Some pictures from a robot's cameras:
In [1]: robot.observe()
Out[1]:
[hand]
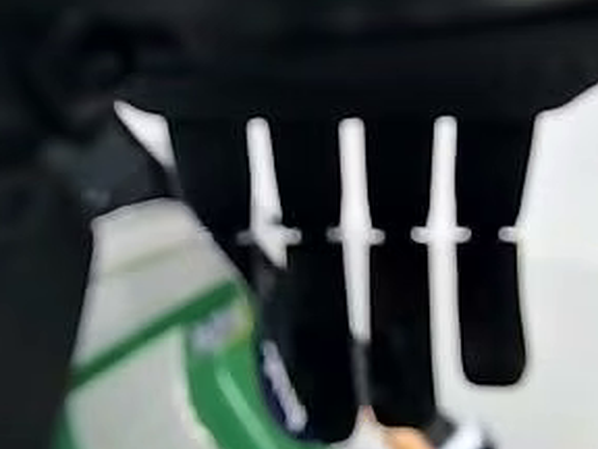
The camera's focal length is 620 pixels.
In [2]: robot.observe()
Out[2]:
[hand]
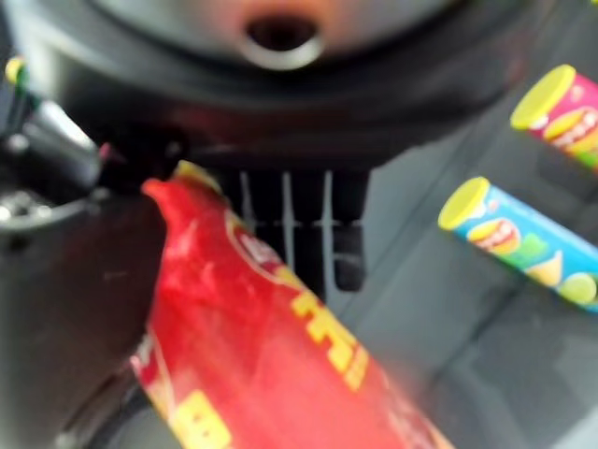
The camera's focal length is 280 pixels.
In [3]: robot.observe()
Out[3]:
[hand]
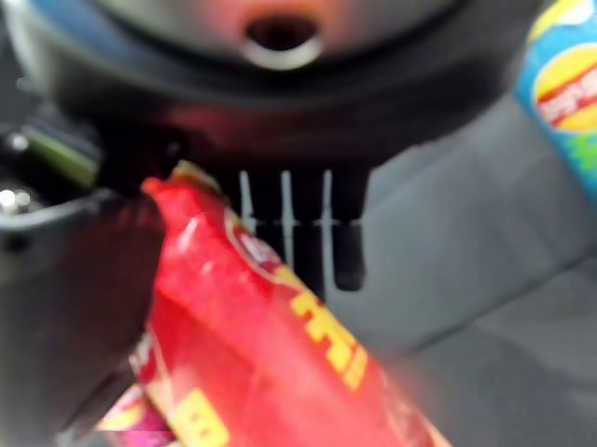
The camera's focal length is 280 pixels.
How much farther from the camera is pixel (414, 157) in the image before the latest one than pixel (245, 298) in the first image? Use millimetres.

373 millimetres.

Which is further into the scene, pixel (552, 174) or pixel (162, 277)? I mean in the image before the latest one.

Pixel (552, 174).

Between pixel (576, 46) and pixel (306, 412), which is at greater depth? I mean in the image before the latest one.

Pixel (576, 46).

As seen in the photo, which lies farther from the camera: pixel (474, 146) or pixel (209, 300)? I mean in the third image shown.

Pixel (474, 146).

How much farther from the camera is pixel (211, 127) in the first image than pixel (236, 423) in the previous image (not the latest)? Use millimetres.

26 millimetres.

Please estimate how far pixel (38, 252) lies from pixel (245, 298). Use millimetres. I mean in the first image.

29 millimetres.

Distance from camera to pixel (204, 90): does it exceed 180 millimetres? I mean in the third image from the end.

No.

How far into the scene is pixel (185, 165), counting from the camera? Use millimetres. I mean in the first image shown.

102 millimetres.

